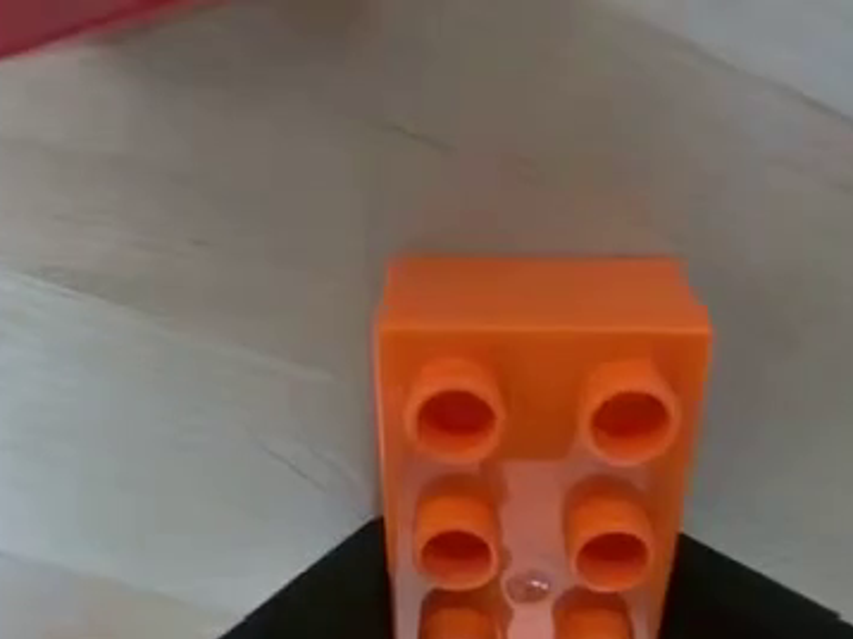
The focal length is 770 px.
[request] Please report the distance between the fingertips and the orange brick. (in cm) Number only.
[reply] 3.0
